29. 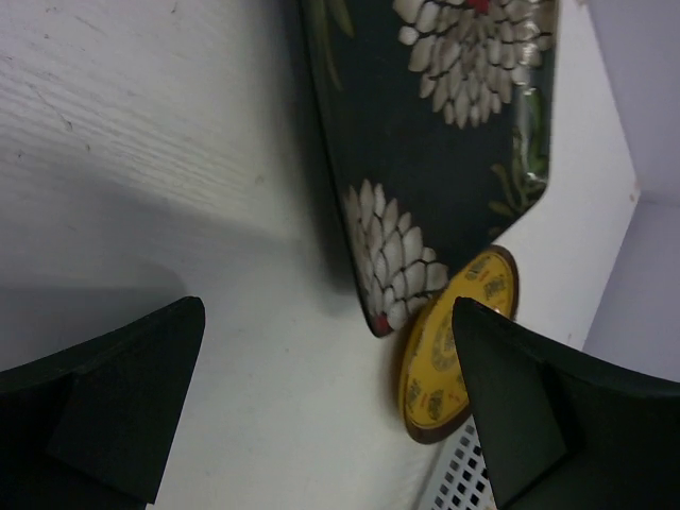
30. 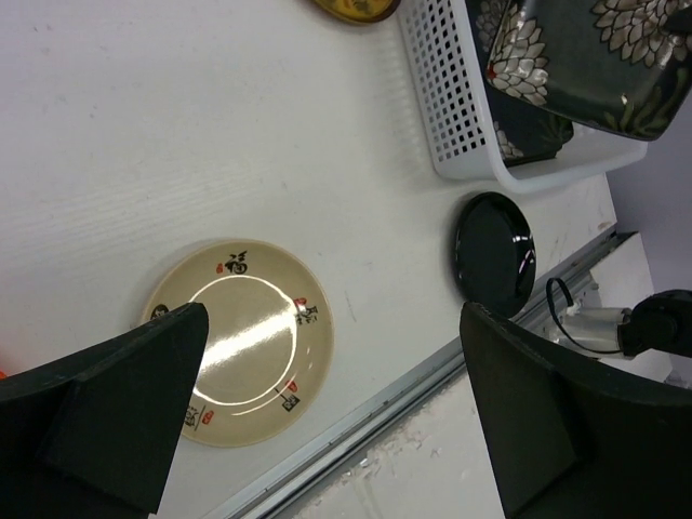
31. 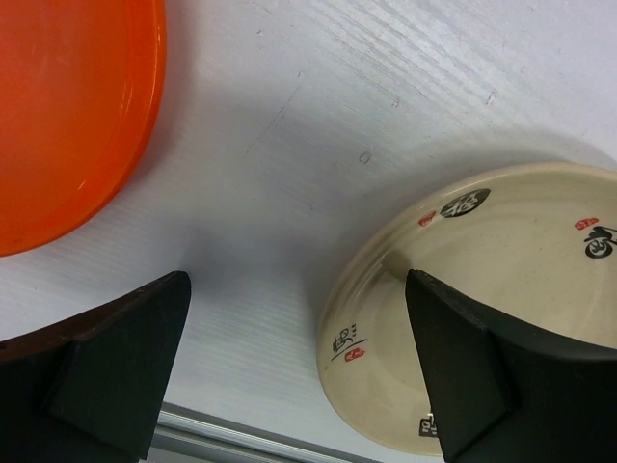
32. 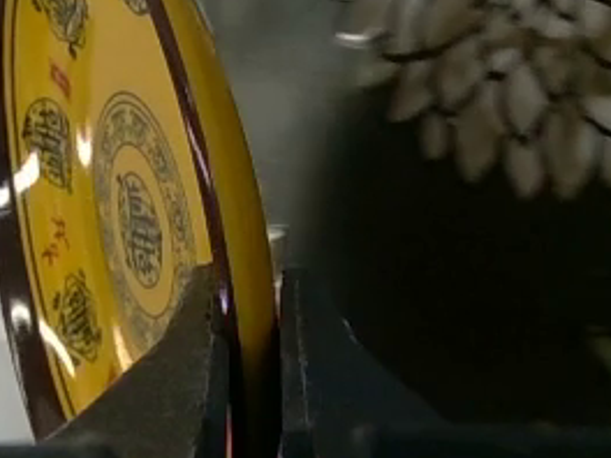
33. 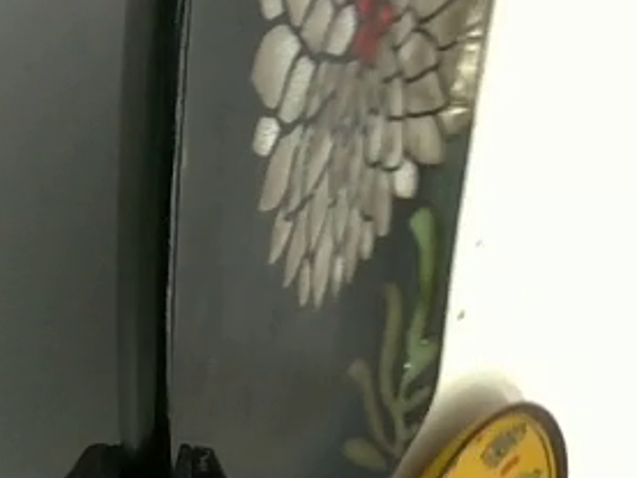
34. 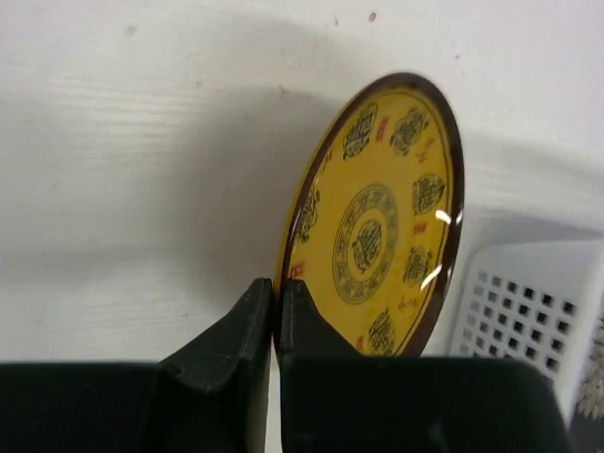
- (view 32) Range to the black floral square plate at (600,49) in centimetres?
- The black floral square plate at (600,49) sits about 19.8 centimeters away.
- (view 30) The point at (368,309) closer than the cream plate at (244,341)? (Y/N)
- N
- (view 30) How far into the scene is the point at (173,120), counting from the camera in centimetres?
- 30.6 centimeters, roughly.
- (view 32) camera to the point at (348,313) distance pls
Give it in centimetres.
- About 24.9 centimeters from the camera.
